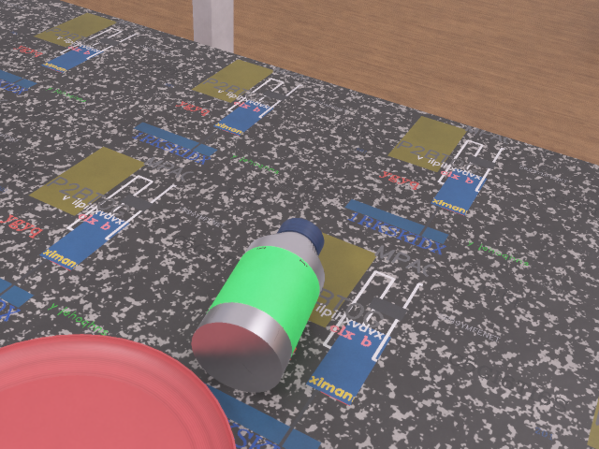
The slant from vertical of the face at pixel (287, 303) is 48°.
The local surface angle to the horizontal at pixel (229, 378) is 90°.
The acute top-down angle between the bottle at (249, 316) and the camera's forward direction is 16°.
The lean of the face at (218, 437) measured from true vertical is 60°.
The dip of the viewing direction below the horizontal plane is 39°.
